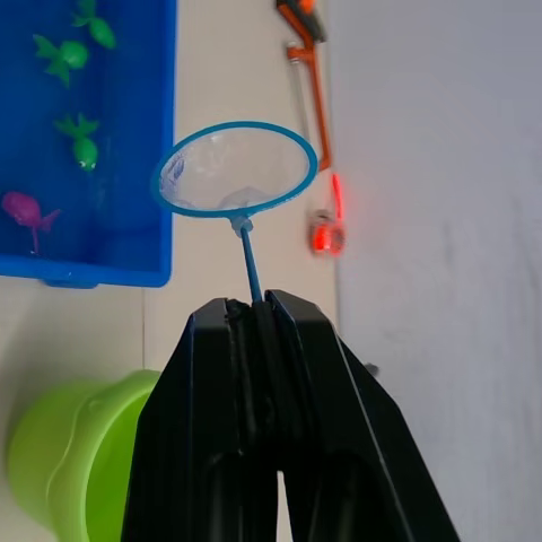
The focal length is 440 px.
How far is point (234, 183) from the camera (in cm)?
20.4
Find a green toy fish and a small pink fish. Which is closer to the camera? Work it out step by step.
Green toy fish: at (71, 57), depth ≈ 29.7 cm
Small pink fish: at (22, 206), depth ≈ 26.1 cm
Compare the depths: 26.1 < 29.7
Answer: small pink fish
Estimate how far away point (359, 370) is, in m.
0.066
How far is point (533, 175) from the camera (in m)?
0.529
